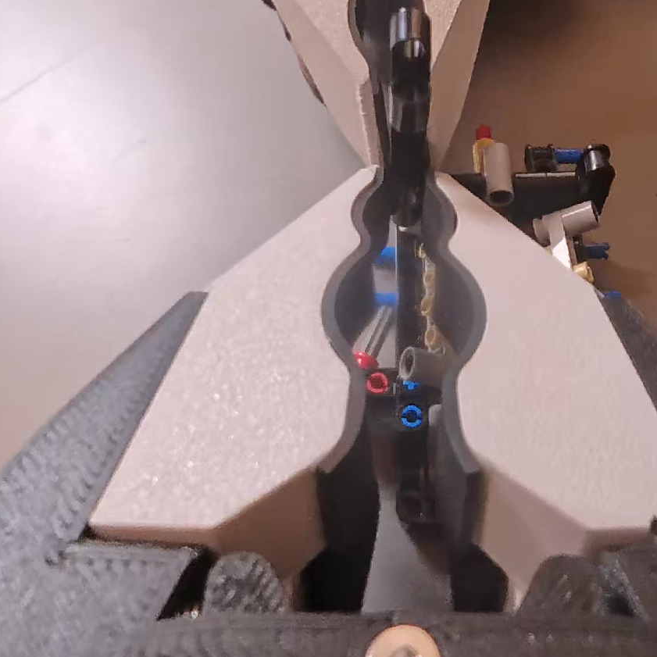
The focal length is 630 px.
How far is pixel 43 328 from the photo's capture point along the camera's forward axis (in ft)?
0.630

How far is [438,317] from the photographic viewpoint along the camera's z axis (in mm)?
111

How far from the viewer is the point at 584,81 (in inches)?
8.60

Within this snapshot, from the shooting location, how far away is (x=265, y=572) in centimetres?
6.5

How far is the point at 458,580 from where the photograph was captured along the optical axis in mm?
154

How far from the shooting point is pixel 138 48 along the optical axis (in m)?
0.241

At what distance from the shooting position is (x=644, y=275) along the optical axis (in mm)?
183

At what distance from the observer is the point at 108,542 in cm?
7.1

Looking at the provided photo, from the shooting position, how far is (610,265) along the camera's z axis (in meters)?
0.186
